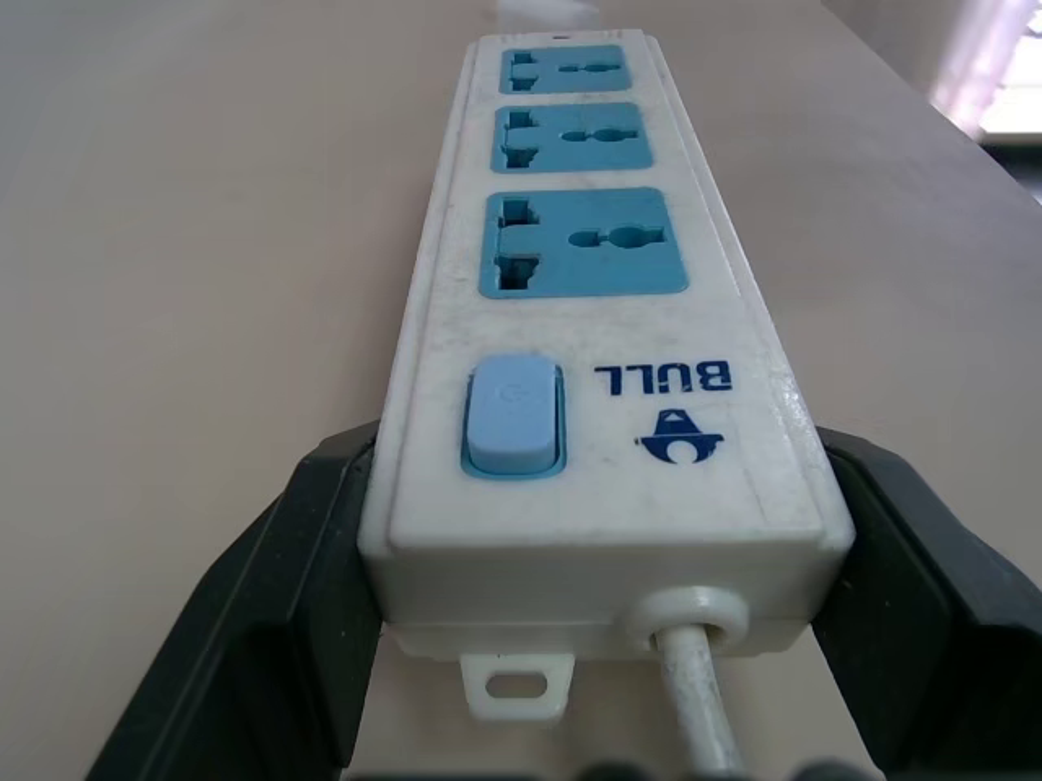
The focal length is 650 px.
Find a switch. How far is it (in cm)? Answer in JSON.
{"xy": [512, 414], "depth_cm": 7.8}
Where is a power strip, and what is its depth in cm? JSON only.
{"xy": [603, 475], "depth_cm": 7.6}
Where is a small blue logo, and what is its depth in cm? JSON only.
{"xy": [674, 427], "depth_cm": 8.1}
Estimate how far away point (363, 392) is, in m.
0.136
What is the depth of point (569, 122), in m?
0.146
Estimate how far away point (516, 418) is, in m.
0.078
